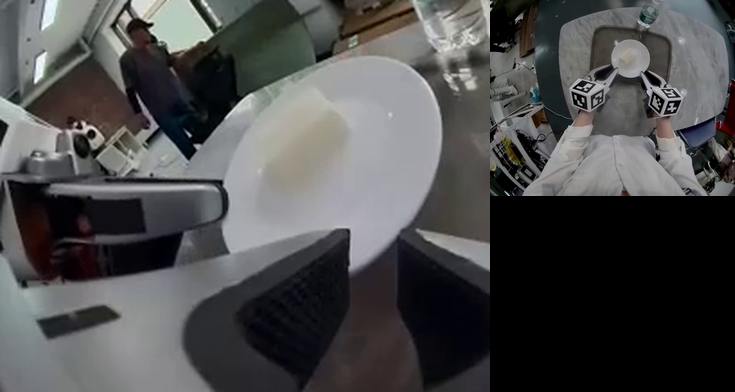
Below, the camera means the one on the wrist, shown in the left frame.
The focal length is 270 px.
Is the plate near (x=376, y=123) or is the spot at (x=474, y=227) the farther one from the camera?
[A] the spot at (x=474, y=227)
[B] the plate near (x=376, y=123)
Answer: B
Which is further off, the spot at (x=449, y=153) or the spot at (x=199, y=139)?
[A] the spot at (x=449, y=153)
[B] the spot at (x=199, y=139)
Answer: B
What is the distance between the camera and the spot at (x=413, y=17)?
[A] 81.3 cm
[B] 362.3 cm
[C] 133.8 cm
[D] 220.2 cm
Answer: C
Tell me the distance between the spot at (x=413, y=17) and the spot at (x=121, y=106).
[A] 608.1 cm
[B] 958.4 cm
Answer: A
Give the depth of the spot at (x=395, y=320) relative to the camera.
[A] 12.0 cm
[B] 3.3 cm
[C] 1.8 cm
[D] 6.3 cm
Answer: A
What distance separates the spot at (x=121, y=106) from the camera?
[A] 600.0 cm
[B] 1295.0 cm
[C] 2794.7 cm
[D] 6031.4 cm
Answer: A
